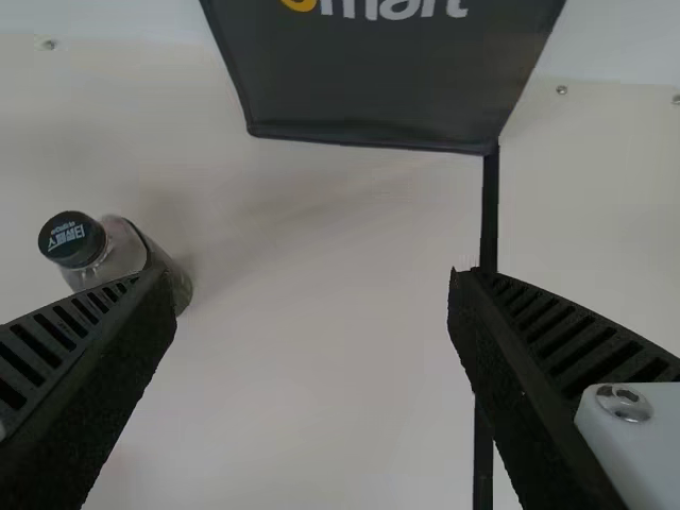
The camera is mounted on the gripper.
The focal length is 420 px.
In the real world, how wide is the cap seen at (71, 239) in cm? A rough figure will do.
=> My estimate is 4 cm.
Let me know the depth of the bottle seen at (92, 252). (Unit: cm) A rough figure will do.
=> Close to 29 cm.
what is distance of the cap seen at (71, 239) to the camera
(Unit: cm) A rough figure will do.
=> Looks like 29 cm.
